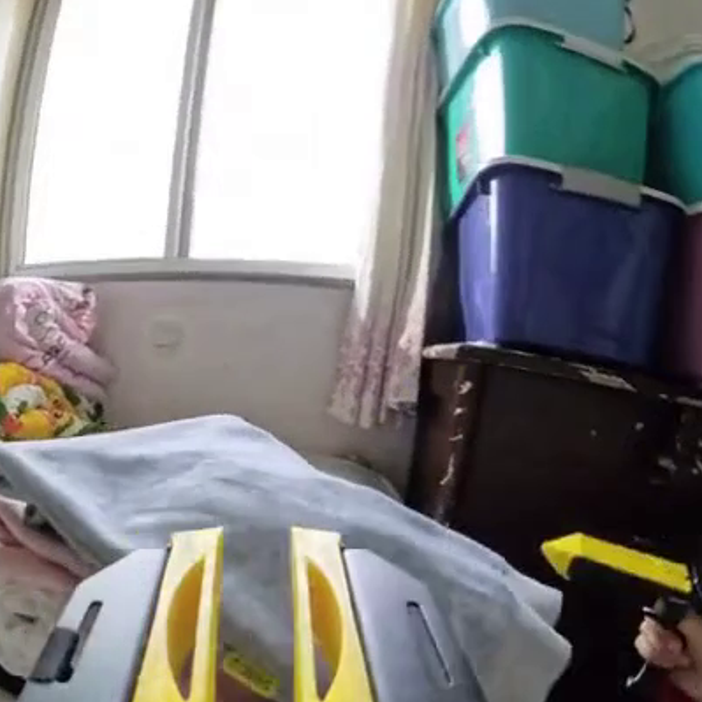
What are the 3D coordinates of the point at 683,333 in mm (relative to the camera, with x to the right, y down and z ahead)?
(1129, -142, 1551)

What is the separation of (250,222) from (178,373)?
3.216 feet

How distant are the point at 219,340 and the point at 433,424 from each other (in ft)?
4.166

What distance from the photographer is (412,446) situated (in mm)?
2431

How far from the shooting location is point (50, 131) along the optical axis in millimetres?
3021

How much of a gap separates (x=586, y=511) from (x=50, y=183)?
357.9 centimetres

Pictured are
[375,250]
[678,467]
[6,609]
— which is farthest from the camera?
[375,250]

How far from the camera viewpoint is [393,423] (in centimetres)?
234.5

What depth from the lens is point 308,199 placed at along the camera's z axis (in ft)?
9.374

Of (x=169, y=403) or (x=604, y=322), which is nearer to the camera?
(x=604, y=322)

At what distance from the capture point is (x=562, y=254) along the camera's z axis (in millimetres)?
1547

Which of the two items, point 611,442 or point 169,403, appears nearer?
point 611,442

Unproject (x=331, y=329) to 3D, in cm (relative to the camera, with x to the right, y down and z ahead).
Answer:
(-9.6, -10.9, 257.5)

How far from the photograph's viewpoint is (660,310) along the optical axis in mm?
1570

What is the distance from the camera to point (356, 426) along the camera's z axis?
250.3 centimetres

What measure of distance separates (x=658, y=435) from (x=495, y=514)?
24.39 inches

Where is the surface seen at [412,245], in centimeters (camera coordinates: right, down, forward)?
(27.9, -47.9, 228.2)

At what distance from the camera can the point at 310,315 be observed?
2.596 meters

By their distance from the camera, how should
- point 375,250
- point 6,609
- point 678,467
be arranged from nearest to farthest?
point 6,609 → point 678,467 → point 375,250

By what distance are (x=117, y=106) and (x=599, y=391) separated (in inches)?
126.84

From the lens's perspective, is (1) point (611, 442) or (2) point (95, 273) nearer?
(1) point (611, 442)

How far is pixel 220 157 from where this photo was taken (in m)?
2.927

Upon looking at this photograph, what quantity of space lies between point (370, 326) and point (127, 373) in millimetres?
1382
